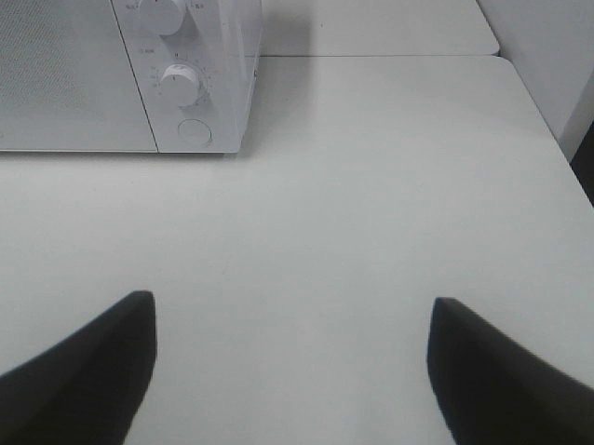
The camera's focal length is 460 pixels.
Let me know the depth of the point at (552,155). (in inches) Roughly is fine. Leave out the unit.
20
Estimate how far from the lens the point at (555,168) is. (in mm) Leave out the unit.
497
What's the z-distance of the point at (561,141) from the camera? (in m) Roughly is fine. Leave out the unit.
0.53
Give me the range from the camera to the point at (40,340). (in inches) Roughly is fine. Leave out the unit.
15
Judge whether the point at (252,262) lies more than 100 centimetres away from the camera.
no
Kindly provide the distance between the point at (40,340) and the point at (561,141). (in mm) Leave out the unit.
564
